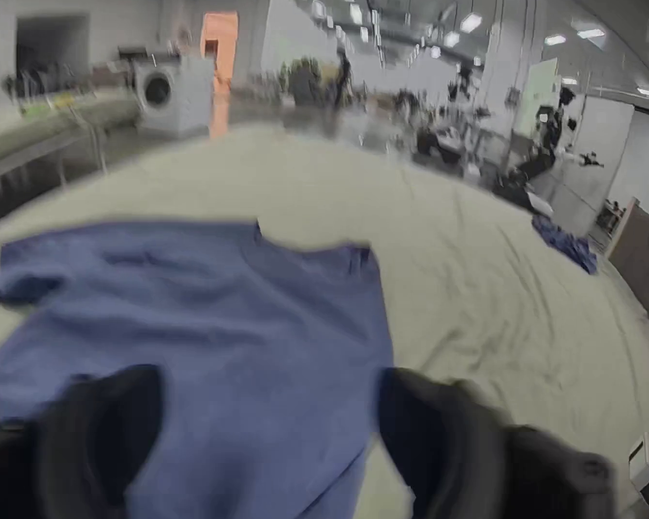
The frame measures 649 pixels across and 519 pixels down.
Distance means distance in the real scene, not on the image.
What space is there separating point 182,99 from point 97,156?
4.022 feet

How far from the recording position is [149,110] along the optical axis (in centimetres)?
200.2

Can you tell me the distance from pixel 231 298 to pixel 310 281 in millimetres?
92

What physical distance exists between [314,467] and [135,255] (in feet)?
0.87

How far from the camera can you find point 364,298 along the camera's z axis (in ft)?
0.99

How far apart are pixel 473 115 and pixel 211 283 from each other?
4.40 metres

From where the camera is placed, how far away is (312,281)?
0.30m

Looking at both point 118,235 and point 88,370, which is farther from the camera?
point 118,235

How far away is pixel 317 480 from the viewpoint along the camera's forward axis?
0.480 feet

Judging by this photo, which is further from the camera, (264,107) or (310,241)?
(264,107)

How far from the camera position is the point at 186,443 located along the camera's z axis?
0.14m

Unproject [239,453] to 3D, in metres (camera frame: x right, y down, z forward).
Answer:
(-0.050, 0.130, 0.148)

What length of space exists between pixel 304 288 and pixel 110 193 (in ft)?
1.23

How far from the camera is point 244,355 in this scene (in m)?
0.21

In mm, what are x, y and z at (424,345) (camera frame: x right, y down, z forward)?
(108, 90, 272)

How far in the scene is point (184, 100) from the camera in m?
1.99

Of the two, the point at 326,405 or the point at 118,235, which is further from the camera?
the point at 118,235

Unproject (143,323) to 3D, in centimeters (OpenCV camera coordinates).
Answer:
(-14.4, 5.5, 18.6)

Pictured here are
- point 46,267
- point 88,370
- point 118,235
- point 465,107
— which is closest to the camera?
point 88,370

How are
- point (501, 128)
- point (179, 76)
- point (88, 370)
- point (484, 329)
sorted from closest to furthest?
point (88, 370) < point (484, 329) < point (179, 76) < point (501, 128)

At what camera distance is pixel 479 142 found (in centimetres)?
360.5

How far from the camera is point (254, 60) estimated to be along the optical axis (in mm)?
5633

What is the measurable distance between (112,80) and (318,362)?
3.30 meters
